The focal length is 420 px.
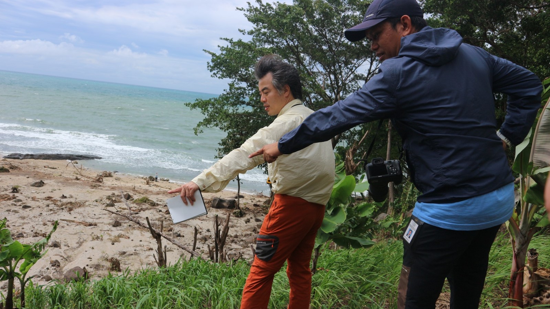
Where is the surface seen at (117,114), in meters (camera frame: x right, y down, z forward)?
(-14.57, -3.68, 38.84)

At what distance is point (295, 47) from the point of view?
483 inches

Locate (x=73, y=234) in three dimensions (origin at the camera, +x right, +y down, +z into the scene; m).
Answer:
(-3.72, 1.48, 7.73)

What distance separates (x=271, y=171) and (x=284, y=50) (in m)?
10.1

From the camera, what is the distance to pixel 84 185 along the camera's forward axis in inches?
495

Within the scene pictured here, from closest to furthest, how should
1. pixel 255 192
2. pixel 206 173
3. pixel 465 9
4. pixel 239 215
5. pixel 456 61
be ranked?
pixel 456 61
pixel 206 173
pixel 465 9
pixel 239 215
pixel 255 192

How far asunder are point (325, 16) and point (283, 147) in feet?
35.2

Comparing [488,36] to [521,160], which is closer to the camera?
[521,160]

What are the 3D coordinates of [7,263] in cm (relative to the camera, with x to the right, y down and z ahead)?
(-219, 89, 342)

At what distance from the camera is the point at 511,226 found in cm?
277

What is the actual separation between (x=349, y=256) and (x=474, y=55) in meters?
2.51

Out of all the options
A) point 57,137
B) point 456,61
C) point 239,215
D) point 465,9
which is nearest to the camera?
point 456,61

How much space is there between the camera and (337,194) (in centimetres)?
361

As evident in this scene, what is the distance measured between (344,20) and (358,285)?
993 cm

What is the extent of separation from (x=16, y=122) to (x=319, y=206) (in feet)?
103

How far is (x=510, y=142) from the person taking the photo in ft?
7.23

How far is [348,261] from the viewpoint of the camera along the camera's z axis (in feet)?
12.7

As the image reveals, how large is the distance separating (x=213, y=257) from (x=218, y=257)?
2.02ft

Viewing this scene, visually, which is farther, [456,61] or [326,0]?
[326,0]

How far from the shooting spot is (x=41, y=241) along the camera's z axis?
3619mm

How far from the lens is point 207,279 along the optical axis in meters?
3.77

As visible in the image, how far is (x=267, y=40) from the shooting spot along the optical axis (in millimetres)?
12234

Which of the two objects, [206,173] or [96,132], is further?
[96,132]
